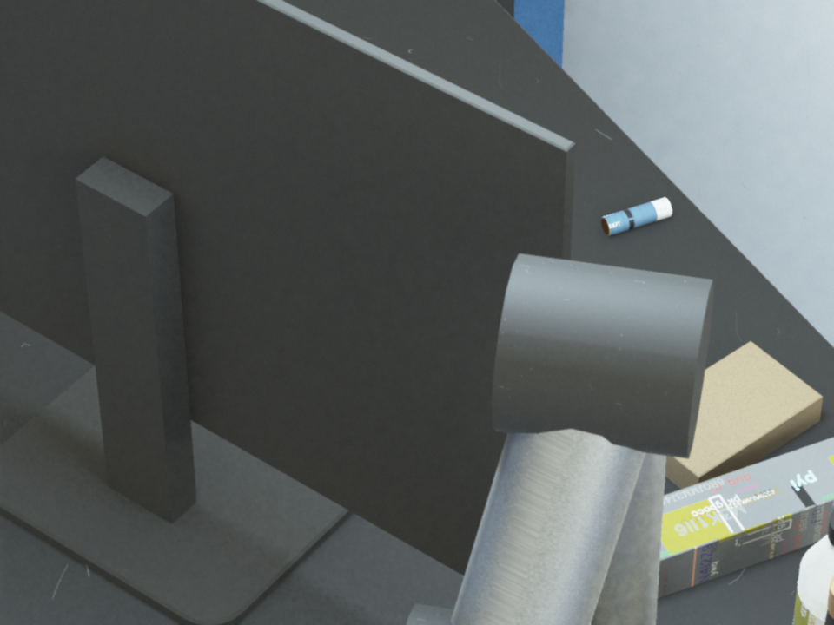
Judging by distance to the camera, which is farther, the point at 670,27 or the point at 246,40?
the point at 670,27

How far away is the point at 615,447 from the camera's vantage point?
4.918ft

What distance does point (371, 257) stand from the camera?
176.2cm

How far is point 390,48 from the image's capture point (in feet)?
7.812

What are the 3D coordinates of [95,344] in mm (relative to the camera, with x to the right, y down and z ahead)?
(-200, 20, 1951)

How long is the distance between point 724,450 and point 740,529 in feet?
0.269

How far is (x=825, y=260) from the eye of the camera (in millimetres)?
2827

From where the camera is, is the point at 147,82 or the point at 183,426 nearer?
the point at 147,82

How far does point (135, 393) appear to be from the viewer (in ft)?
6.416

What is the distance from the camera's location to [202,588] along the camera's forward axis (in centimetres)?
198.2

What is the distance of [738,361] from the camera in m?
2.105

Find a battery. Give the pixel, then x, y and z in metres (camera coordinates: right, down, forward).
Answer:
(636, 216), at (0.156, -0.068, 2.227)

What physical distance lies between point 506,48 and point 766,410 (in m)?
0.439

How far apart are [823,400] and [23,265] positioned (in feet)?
1.787

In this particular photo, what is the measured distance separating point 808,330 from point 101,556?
51.9 centimetres

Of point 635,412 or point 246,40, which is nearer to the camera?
point 635,412

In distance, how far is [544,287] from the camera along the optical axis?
148.7 cm

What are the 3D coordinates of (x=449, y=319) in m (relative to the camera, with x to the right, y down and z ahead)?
(0.018, 0.004, 1.749)
